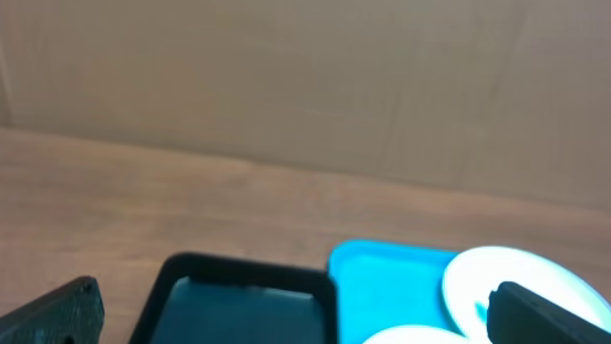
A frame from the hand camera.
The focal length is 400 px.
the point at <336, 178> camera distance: 692 mm
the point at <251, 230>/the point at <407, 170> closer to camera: The point at <251, 230>
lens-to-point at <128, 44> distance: 609 mm
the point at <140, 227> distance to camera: 522 mm
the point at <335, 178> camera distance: 691 mm
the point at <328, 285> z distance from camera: 441 mm
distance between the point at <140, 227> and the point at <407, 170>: 448 mm
